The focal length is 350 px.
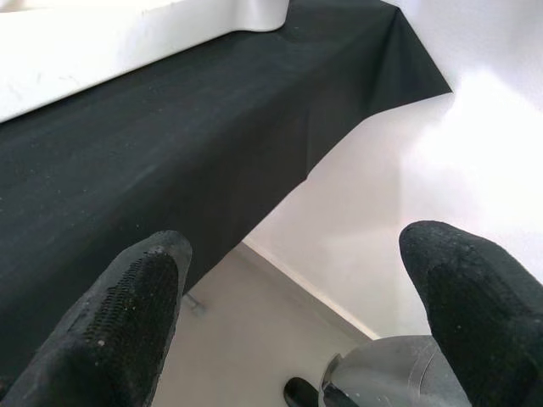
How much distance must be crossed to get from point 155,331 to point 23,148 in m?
0.17

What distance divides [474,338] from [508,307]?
0.01 m

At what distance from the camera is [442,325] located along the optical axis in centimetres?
8.0

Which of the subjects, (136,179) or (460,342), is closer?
(460,342)

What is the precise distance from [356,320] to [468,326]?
0.86 metres

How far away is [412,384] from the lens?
328 mm

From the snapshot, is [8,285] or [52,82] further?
[52,82]

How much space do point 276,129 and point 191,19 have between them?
9.8cm

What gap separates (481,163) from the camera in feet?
1.74

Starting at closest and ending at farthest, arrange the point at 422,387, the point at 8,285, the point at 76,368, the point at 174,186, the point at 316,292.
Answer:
the point at 76,368, the point at 8,285, the point at 174,186, the point at 422,387, the point at 316,292

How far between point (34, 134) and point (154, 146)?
0.223ft

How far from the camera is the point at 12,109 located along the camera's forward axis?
0.648 feet

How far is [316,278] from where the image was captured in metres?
0.94

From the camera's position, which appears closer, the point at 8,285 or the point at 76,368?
the point at 76,368

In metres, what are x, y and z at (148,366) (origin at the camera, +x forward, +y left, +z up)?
(0.072, 0.026, -0.034)

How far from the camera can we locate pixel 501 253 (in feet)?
0.24

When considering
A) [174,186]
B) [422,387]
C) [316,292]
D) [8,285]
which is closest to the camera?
[8,285]

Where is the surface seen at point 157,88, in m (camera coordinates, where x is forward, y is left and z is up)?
(0.230, 0.078, 0.076)

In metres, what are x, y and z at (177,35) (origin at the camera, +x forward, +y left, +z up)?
(0.247, 0.069, 0.120)

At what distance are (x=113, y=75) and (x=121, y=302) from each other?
0.688 ft

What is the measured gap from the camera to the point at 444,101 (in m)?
0.51

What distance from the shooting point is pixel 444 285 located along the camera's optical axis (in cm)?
7.9

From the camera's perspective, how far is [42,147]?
0.615 ft
